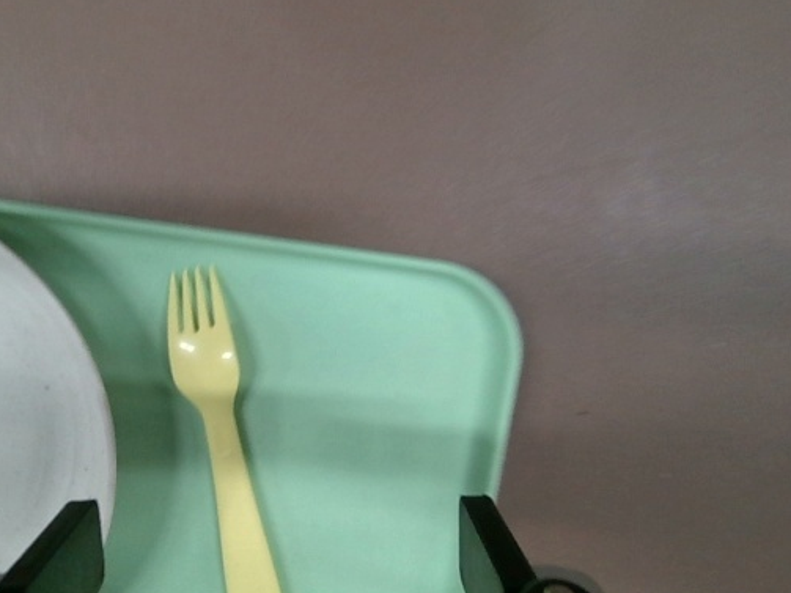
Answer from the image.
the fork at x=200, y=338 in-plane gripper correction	left by 3 cm, up by 3 cm
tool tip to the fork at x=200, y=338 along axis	7 cm
